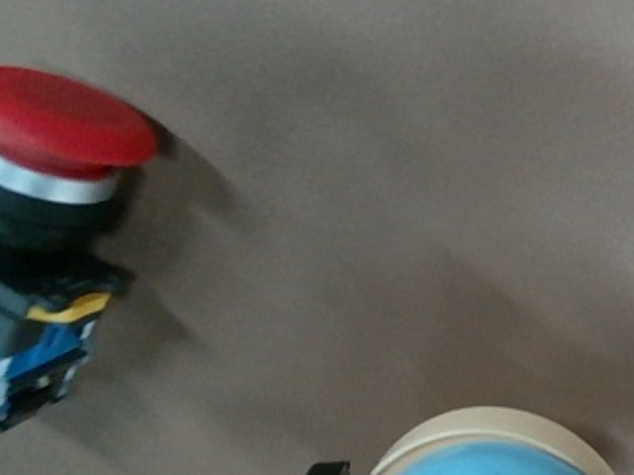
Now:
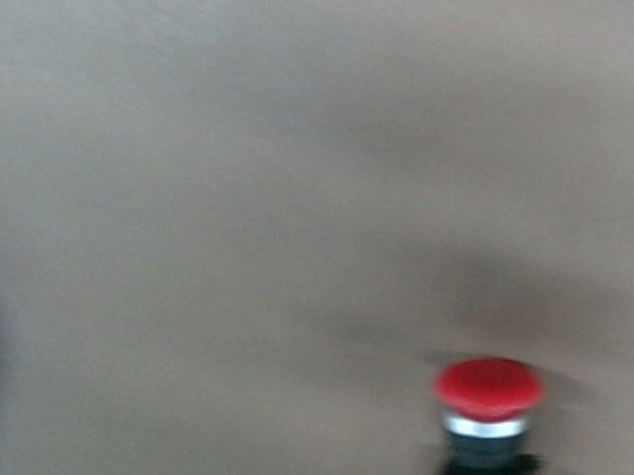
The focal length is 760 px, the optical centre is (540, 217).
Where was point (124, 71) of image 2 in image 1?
out of view
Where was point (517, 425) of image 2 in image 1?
[80, 191]
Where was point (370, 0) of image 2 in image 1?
out of view
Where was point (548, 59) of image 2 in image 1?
out of view
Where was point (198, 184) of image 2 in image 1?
out of view
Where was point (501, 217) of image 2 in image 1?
out of view
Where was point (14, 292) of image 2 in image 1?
out of view
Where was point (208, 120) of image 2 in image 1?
out of view
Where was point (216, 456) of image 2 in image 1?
out of view
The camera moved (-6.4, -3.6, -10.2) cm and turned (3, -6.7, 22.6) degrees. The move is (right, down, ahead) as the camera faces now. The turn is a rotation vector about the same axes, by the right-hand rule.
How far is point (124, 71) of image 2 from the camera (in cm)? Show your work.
In image 1: out of view, so can't triangulate
Depth: about 30.3 cm
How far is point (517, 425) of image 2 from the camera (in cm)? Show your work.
In image 1: (80, 191)
Lens distortion: small
Without the rotation = (80, 191) rotated by (-3, 6.7, -22.6) degrees = (221, 383)
Disparity in x = 221 - 517 = -296 px
Pixels from centre = 221 - 540 = -319 px
Depth = (focal length * move right - pixels from centre * move ahead) / disparity = (760 * (-6.4) - (-319) * (-10.2)) / (-296) = (-4864 - 3253.8) / (-296) = -8117.8 / (-296) = 27.4 cm
